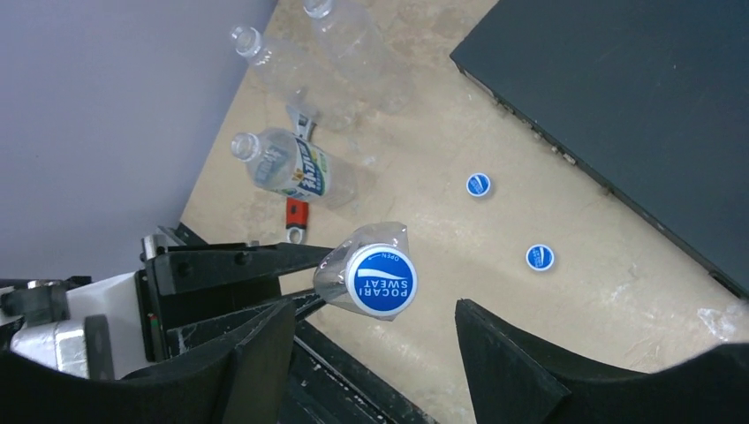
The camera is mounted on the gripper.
If the picture loses rows of pixels from its top, does the blue cap near [539, 256] outlast the bottle near [359, 55]?
A) no
B) yes
=> B)
To separate the blue cap near [539, 256] from the gripper, is it good advice to move the blue cap near [539, 256] toward the camera image's right?
A) no
B) yes
=> B)
Working up from the photo's lower edge, would the bottle near [359, 55] be met later than the blue cap near [539, 256]?
A) no
B) yes
=> B)
With the camera's leftward direction counted as positive, is the sideways correction the gripper needs to line up with the blue cap near [539, 256] negative or positive?
A) negative
B) positive
=> A)
